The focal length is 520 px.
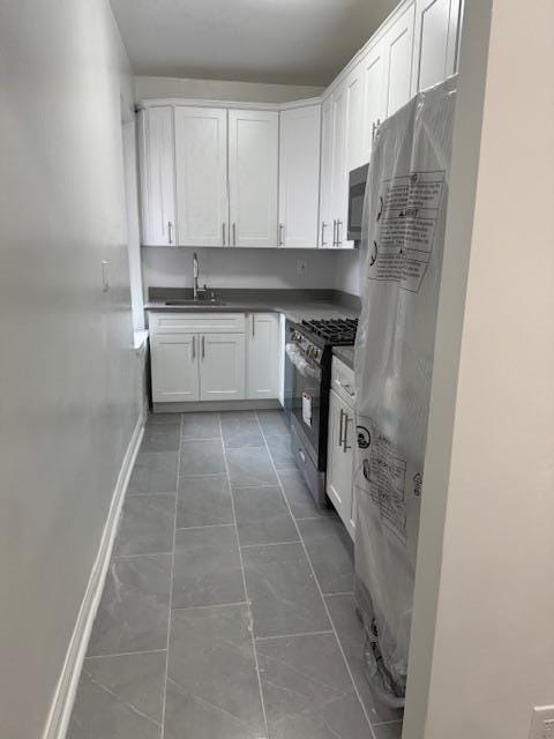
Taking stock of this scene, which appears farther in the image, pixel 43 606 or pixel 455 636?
pixel 43 606

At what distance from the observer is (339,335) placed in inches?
106

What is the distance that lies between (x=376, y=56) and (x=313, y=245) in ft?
5.33

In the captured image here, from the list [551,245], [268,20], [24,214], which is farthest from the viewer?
[268,20]

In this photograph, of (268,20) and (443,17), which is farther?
(268,20)

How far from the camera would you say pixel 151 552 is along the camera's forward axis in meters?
2.34

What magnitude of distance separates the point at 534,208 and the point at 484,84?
0.73 feet

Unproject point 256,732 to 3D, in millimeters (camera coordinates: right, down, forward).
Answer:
(-58, 1035, 1473)

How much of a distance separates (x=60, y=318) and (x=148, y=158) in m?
2.90

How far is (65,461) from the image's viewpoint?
1.59m

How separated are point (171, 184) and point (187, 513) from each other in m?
2.66

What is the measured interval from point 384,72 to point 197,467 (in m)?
2.47

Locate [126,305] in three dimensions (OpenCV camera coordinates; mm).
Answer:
(-922, -392, 3162)

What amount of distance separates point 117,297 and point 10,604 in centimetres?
195

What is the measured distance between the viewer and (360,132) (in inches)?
124

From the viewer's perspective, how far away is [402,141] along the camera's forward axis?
4.57ft

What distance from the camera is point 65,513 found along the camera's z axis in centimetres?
160

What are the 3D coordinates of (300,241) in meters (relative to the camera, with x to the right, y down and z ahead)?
(0.19, -1.05, 4.25)

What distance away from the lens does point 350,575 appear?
7.22 feet

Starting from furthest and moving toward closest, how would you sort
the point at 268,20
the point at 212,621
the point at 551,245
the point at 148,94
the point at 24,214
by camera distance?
1. the point at 148,94
2. the point at 268,20
3. the point at 212,621
4. the point at 24,214
5. the point at 551,245

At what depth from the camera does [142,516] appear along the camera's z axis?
2.65m

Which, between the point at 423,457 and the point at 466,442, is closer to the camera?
the point at 466,442

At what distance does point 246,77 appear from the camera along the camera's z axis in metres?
4.21
